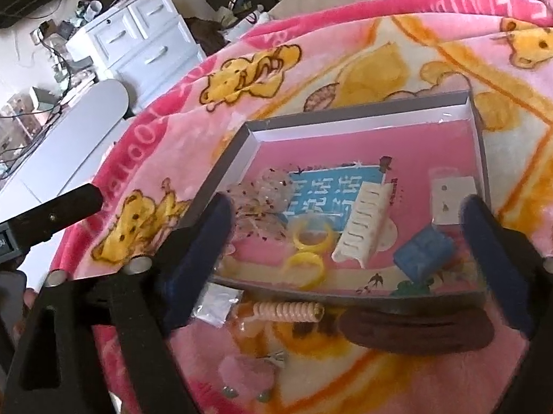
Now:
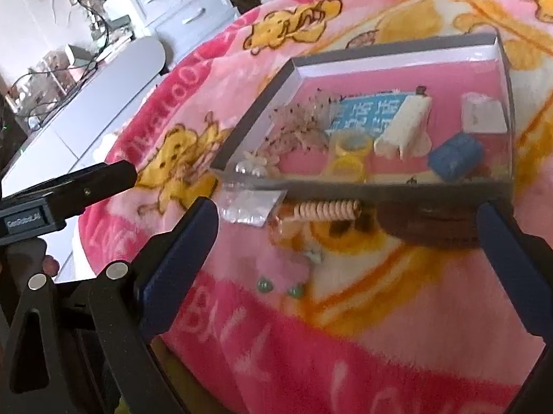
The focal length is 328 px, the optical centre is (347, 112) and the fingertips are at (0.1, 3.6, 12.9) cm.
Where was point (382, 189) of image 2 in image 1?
[343, 295]
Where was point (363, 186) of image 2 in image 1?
[322, 291]
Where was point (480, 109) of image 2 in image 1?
[451, 191]
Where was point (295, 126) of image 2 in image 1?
[250, 210]
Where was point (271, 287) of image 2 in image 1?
[236, 394]
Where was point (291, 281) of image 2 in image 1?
[255, 390]
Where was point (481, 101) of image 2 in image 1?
[452, 178]
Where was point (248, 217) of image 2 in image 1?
[207, 314]
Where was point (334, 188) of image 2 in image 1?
[293, 292]
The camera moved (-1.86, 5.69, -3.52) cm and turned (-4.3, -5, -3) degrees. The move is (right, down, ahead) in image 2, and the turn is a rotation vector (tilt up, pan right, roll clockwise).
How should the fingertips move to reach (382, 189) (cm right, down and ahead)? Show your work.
In image 1: (343, 295)
Lens distortion: too large to triangulate
Depth ≈ 25.3 cm
Right of the camera = (x − centre x) × depth / focal length = (382 − 347) × 25.3 / 328 = 2.7 cm
Down from the camera = (y − centre y) × depth / focal length = (189 − 112) × 25.3 / 328 = 5.9 cm
Offset = (right, down, depth) − fingertips = (2.7, 5.9, 25.3) − (0.1, 3.6, 12.9) = (2.6, 2.3, 12.4) cm
If I closed now, would that point be between the fingertips? no
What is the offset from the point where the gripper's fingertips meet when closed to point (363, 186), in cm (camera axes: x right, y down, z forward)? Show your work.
In image 1: (322, 291)
Lens distortion: too large to triangulate
Depth ≈ 25.5 cm
Right of the camera = (x − centre x) × depth / focal length = (363 − 347) × 25.5 / 328 = 1.2 cm
Down from the camera = (y − centre y) × depth / focal length = (186 − 112) × 25.5 / 328 = 5.8 cm
Offset = (right, down, depth) − fingertips = (1.2, 5.8, 25.5) − (0.1, 3.6, 12.9) = (1.1, 2.2, 12.6) cm
If I closed now, would that point be between the fingertips? no
